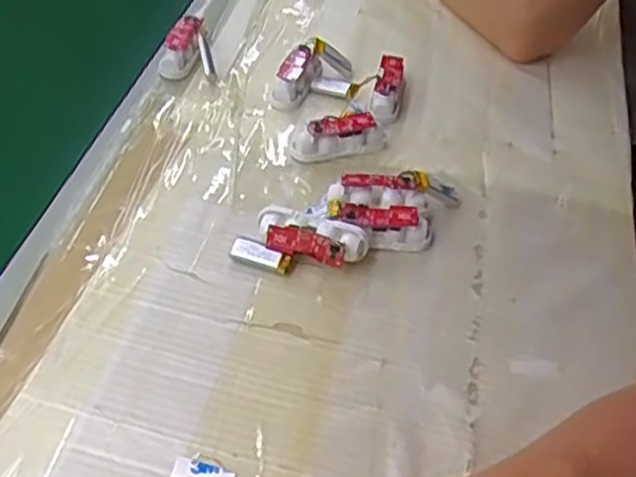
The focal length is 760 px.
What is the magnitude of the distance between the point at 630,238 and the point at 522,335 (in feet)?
0.350

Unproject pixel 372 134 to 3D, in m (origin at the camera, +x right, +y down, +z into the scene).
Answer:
(0.035, -0.067, 0.488)

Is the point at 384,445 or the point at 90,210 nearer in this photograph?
the point at 384,445

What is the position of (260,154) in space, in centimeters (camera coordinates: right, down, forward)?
(-3.6, -5.2, 47.4)

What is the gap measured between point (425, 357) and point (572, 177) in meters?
0.176

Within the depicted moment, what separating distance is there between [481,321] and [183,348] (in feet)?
0.515

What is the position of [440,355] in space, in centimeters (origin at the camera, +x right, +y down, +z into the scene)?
(6.3, 6.0, 38.8)

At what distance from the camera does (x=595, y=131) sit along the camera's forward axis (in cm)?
52.6

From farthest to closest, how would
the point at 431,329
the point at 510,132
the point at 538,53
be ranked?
the point at 538,53, the point at 510,132, the point at 431,329

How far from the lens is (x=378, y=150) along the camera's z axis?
0.489 m

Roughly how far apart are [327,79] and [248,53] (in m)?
0.065

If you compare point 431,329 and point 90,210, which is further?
point 90,210

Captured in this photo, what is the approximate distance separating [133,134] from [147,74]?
2.15 inches

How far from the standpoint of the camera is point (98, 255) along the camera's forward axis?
41.6 centimetres

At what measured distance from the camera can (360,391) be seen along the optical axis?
0.372m

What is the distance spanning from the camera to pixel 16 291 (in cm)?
40.1

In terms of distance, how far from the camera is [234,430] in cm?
35.3

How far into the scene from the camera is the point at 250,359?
0.380 meters

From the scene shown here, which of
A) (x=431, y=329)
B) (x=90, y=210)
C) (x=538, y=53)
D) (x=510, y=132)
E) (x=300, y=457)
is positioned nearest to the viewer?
(x=300, y=457)

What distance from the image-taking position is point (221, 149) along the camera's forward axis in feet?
1.560

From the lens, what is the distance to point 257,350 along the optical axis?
383mm

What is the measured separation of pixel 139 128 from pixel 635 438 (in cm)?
35.2

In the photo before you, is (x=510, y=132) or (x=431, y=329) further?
(x=510, y=132)
